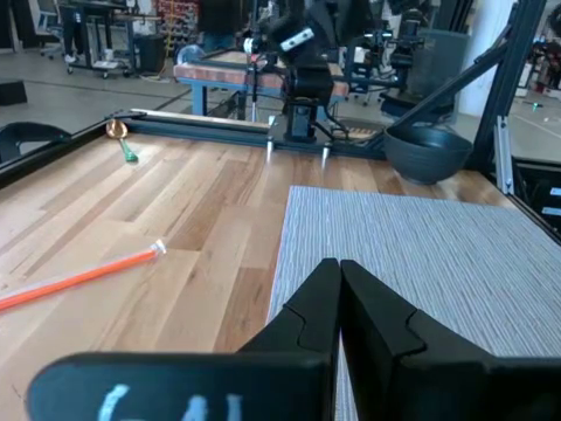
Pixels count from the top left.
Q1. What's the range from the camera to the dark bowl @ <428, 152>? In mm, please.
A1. 606 mm

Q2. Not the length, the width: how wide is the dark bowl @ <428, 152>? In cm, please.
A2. 13.1 cm

